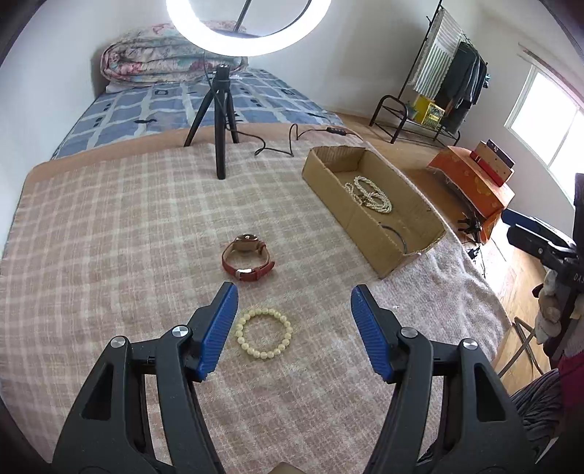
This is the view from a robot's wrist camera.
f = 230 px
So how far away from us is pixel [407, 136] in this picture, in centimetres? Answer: 205.9 cm.
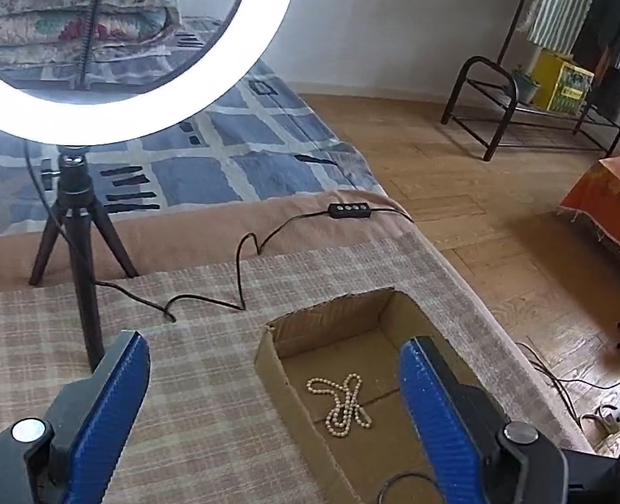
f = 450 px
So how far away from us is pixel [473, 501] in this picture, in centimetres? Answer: 6.9 cm.
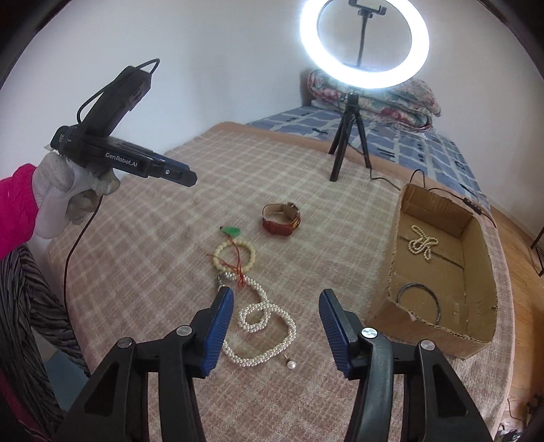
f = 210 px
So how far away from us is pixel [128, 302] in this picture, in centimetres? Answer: 23.1 cm.
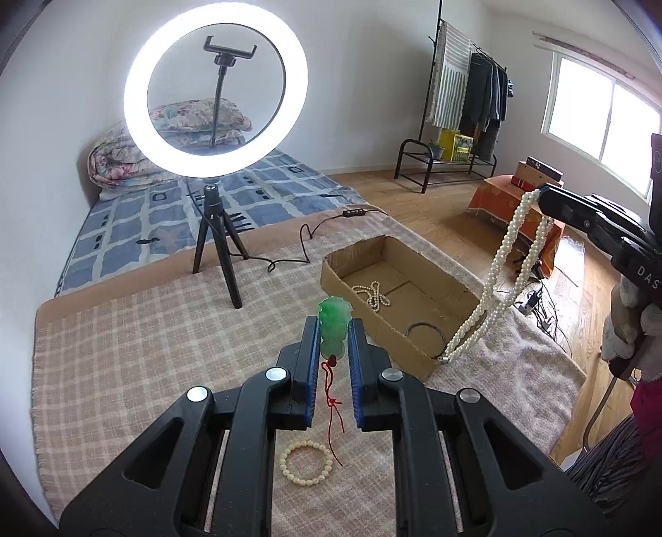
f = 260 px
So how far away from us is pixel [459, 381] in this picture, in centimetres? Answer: 32.5 cm.
